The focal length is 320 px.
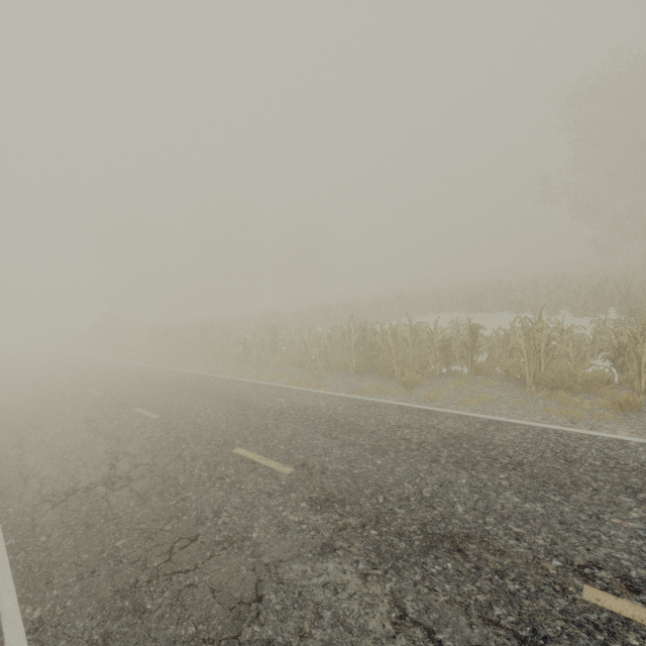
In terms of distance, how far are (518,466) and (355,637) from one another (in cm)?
349

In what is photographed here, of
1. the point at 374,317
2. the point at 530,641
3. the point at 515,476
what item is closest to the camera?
the point at 530,641

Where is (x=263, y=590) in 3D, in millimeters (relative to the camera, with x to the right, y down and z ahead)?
(-664, 3012, 3631)

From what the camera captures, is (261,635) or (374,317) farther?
(374,317)

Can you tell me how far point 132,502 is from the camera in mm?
5699

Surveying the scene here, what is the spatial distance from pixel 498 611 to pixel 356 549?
5.05 ft

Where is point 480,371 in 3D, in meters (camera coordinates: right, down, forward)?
(5.04, 1.56, 10.30)

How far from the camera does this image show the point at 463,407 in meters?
7.88

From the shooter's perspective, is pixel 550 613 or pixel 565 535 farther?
pixel 565 535

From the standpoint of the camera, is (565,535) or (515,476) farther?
(515,476)

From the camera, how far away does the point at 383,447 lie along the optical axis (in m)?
6.16

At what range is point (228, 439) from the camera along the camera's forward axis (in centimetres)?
747

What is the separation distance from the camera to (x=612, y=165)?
25250mm

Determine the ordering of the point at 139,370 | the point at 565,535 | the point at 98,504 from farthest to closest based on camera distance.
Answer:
the point at 139,370 > the point at 98,504 > the point at 565,535

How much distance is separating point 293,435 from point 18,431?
9.98 metres

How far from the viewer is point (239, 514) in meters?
4.92

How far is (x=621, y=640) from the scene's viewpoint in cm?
267

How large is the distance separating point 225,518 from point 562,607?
4.16 metres

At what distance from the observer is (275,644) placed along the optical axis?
10.1 feet

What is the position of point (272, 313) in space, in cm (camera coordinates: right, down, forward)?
(-434, -82, 2753)

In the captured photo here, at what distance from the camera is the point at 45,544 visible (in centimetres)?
504
